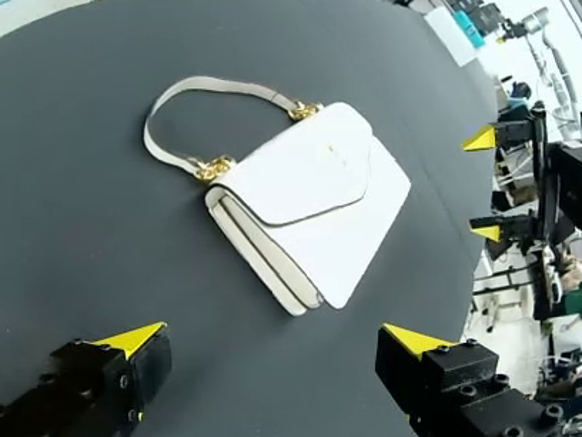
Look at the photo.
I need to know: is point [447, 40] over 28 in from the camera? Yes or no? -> Yes.
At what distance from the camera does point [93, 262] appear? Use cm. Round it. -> 19 cm.
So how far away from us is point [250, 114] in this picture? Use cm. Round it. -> 31 cm.
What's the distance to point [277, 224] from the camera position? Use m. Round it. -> 0.22 m.
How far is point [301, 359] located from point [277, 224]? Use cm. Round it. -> 14 cm.
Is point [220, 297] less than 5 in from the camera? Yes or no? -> No.
